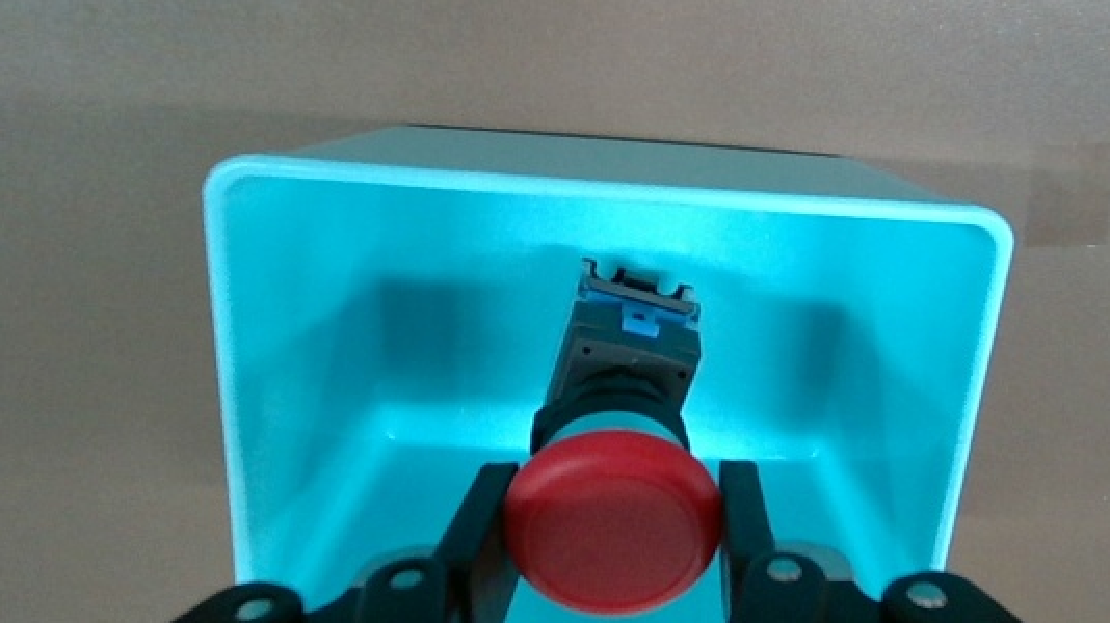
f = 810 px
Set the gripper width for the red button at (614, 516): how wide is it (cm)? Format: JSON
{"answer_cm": 4}
